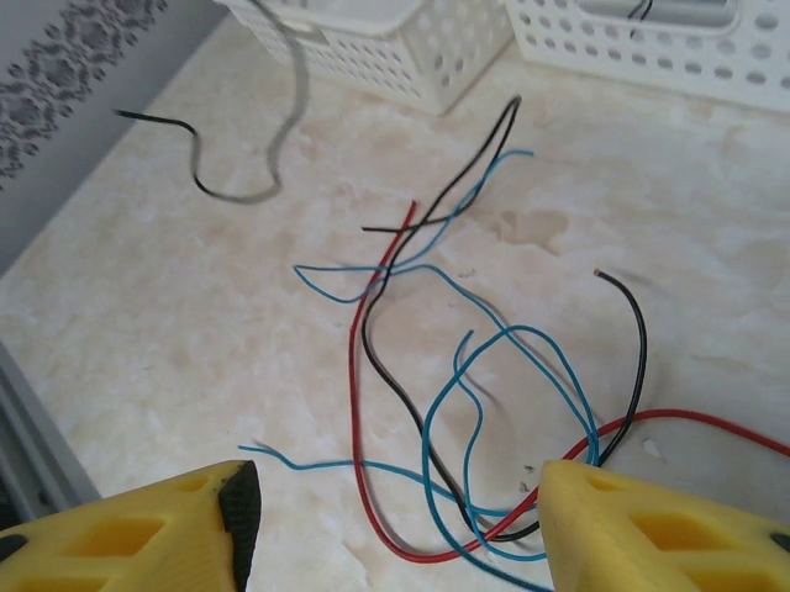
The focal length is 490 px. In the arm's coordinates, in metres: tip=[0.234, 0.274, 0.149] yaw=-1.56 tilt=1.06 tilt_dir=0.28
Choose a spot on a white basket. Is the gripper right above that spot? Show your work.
White basket: at (736, 62)
Spot straight below the gripper: (538, 544)
Error right in the picture: about 0.131 m
Error up in the picture: about 0.197 m
Picture right, in the arm's axes = (cos(yaw), sin(yaw)) = (cos(-1.56), sin(-1.56)) = (0.011, -1.000)
Picture up, in the arm's axes = (-sin(yaw), cos(yaw)) = (1.000, 0.011)
Move = error right * picture right + error up * picture up = 0.131 * (0.011, -1.000) + 0.197 * (1.000, 0.011) = (0.198, -0.129) m
New position = tip + move = (0.234, 0.274) + (0.198, -0.129) = (0.432, 0.145) m
Length of the move = sqrt(0.198^2 + (-0.129)^2) = 0.236 m
Lined up (within 0.02 m)? 0.236 >= 0.02, so no
